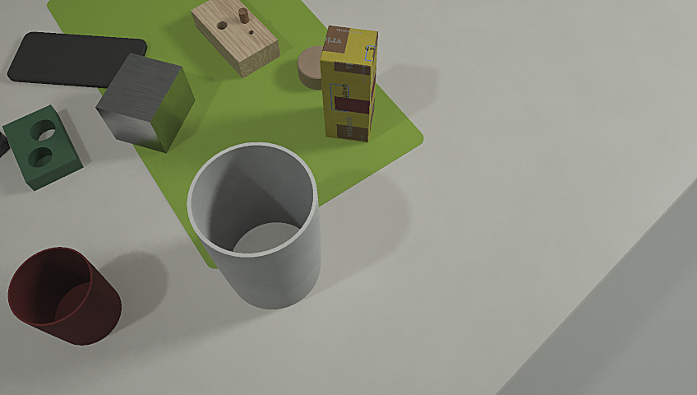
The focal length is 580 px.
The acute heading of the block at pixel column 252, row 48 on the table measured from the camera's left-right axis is 51 degrees.
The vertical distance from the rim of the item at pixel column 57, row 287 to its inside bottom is 8 centimetres.
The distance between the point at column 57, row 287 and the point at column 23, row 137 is 19 centimetres.
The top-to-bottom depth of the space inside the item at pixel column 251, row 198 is 14 centimetres.
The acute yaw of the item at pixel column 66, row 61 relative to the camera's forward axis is 84 degrees.
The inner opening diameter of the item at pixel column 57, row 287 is 7 centimetres.
